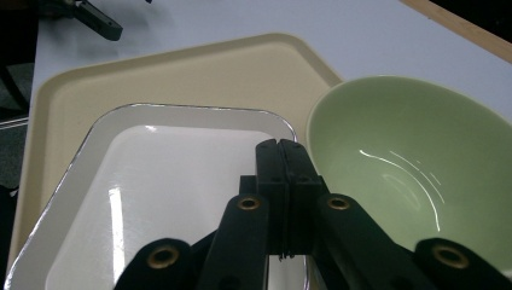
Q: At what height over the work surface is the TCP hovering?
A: The drop is 7.9cm.
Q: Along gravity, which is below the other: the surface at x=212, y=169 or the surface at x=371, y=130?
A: The surface at x=212, y=169 is lower.
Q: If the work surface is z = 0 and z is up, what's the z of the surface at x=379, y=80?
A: It's 6.7cm up.
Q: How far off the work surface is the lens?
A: The camera is at 17.1cm.
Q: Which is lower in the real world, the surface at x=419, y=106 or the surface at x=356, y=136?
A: The surface at x=356, y=136 is lower.
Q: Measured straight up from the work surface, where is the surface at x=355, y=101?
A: Its height is 5.5cm.
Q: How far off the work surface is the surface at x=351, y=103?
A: It's 5.5cm up.
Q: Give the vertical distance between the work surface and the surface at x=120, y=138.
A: Its height is 0.0cm.
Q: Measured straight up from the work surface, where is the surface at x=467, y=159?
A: It's 4.2cm up.
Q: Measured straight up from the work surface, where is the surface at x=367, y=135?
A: Its height is 2.4cm.
